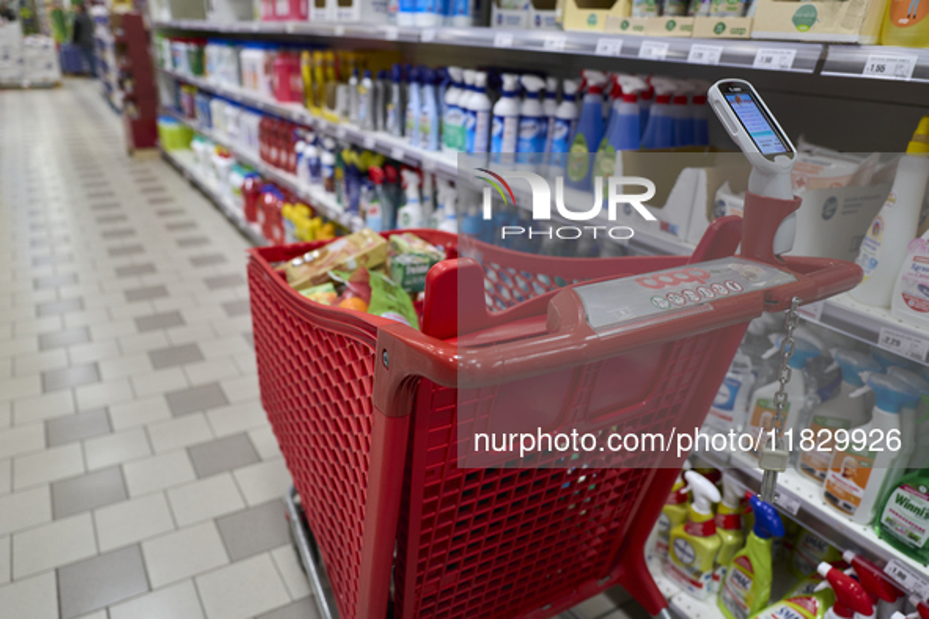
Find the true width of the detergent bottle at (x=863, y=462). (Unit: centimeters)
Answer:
About 10.7cm.
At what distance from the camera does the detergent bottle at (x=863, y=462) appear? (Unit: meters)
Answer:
About 1.362m.
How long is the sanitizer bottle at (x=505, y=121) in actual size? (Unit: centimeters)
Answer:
About 21.5cm.
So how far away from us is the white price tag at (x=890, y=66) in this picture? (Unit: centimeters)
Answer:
About 114.3cm.
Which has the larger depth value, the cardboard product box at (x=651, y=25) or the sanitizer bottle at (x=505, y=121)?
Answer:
The sanitizer bottle.
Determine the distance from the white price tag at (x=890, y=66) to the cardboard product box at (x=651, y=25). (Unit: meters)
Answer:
About 0.466m.
